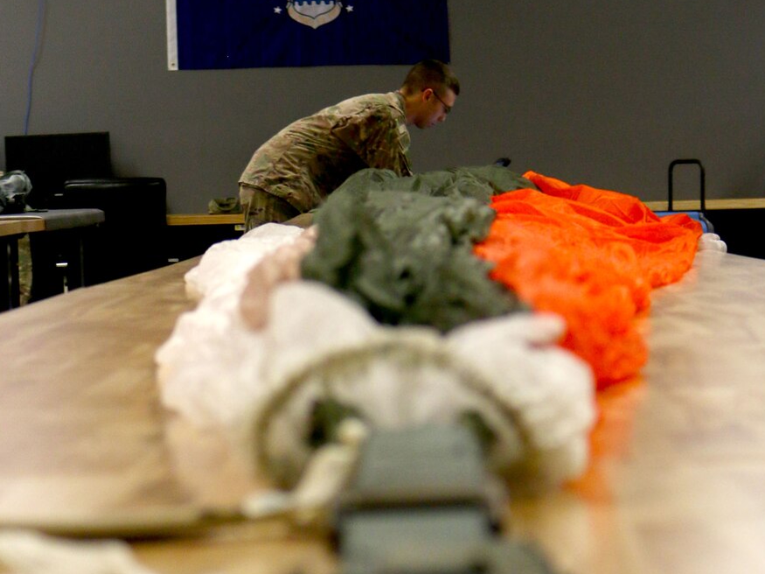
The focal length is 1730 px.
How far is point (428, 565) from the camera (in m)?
1.129
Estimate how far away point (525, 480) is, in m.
1.511
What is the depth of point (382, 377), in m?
1.455
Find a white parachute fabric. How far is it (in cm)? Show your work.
Pixel: (365, 371)
Opposite edges: (172, 336), (592, 409)
Apparent size = √((592 - 172)² + (409 - 336)²) = 426 px
True size ≈ 36.7 cm
Depth = focal length · true size / apparent size = 1730 · 36.7 / 426 = 149.0 cm
